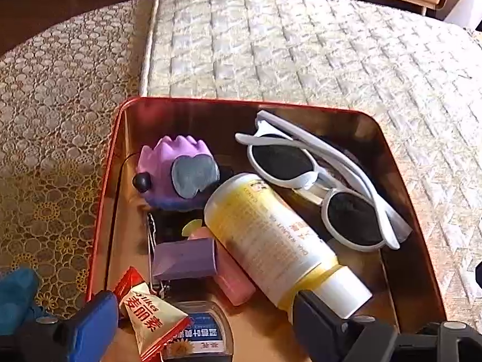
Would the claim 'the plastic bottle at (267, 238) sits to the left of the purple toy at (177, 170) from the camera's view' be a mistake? Yes
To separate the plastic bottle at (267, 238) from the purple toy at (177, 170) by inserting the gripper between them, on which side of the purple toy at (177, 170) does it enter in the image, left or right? Right
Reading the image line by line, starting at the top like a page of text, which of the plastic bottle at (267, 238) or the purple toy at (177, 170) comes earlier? The purple toy
